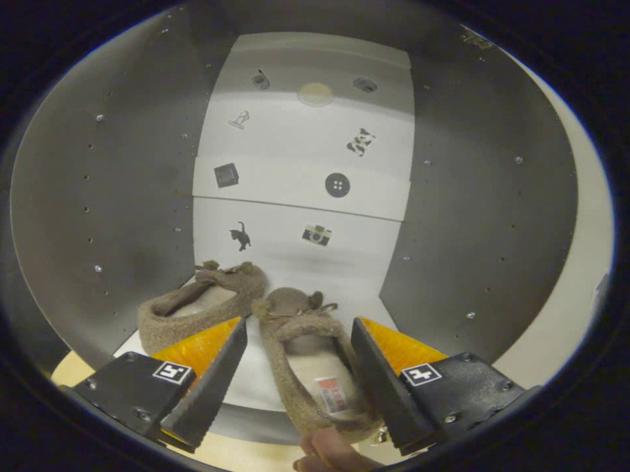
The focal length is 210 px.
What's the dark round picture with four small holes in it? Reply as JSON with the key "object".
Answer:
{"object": "button"}
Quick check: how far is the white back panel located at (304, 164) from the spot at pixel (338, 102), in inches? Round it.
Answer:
Approximately 6 inches.
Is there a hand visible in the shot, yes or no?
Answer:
Yes, some fingers are visible at the bottom edge.
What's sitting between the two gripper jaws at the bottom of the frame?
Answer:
It's a fuzzy brown slipper-style shoe with a bow.
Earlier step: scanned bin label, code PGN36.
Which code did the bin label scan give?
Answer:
The bin label scan gave PGN36.
